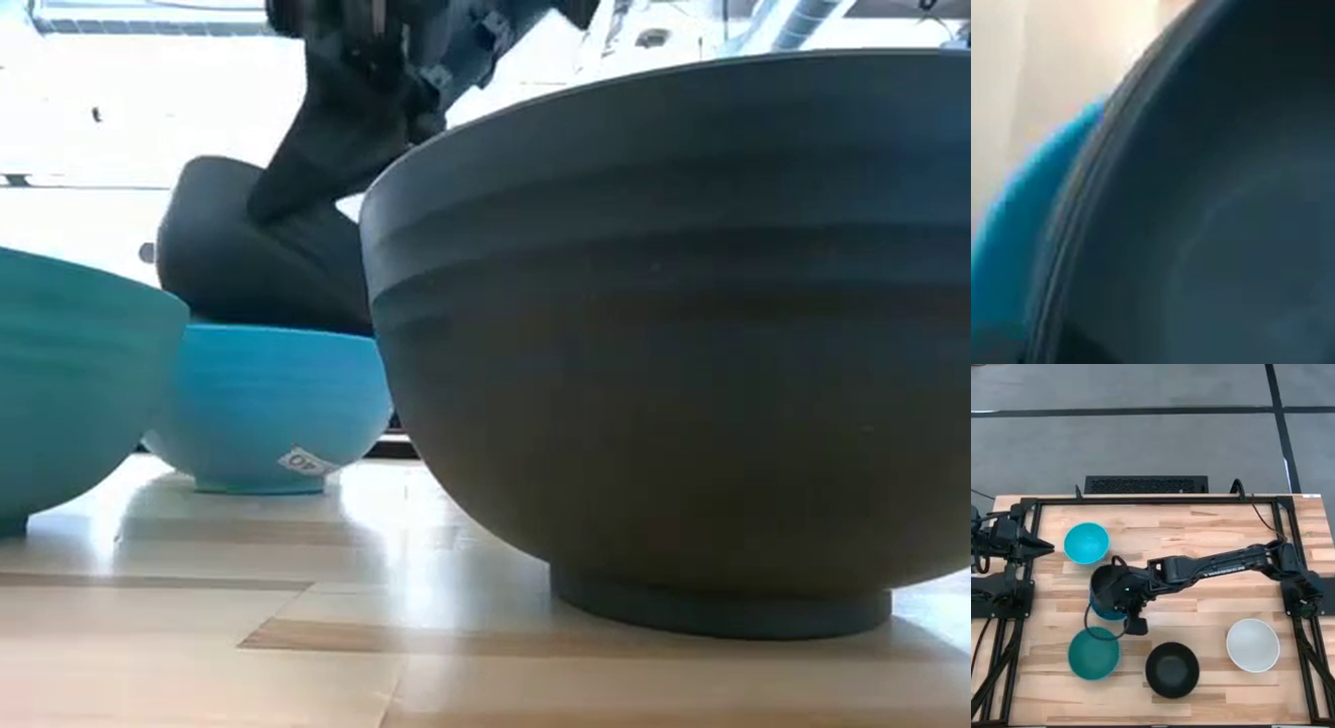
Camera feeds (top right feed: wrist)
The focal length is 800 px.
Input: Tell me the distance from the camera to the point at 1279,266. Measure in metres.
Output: 0.145 m.
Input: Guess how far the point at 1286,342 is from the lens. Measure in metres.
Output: 0.145 m.
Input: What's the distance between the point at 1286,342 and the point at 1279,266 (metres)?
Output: 0.013 m.
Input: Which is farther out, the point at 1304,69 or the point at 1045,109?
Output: The point at 1045,109.
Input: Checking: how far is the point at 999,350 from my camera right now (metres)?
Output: 0.092 m.
